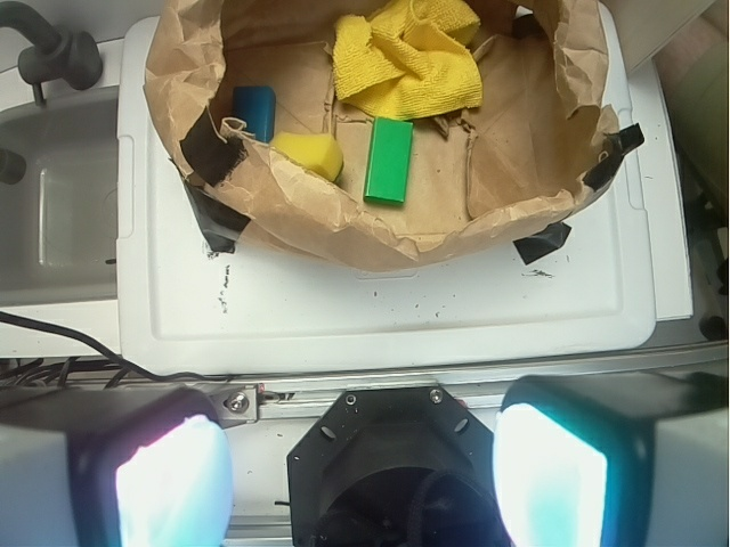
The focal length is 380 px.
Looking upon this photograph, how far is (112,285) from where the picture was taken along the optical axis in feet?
0.999

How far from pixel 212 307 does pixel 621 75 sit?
379 mm

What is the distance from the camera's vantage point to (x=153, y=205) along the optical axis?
0.951 feet

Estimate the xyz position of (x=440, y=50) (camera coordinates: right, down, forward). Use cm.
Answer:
(6.9, -16.8, 26.9)

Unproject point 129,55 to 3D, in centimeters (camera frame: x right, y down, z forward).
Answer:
(-18.3, -18.8, 29.8)

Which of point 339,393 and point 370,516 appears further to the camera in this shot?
point 339,393

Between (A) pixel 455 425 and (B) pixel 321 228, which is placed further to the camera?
(A) pixel 455 425

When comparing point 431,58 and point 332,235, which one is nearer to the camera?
point 332,235

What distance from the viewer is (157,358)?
0.283 meters

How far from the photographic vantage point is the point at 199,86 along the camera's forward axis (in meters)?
0.186

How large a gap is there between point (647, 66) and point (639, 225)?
14.2 centimetres

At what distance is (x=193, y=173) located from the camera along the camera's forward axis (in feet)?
0.578

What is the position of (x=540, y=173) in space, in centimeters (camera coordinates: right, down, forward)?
(14.6, -8.0, 27.9)

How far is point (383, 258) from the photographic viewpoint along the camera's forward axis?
16.4 cm

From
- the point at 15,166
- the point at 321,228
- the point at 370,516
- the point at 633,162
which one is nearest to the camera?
the point at 321,228

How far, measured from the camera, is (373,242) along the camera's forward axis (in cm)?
15.6

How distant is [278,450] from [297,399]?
45 millimetres

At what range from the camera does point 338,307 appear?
282 mm

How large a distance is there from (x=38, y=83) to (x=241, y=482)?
0.381 m

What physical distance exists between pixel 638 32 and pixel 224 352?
1.334 ft

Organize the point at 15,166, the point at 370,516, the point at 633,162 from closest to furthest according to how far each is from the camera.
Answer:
the point at 370,516
the point at 15,166
the point at 633,162

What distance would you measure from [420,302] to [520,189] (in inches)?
4.50

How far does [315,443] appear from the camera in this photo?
0.260 meters
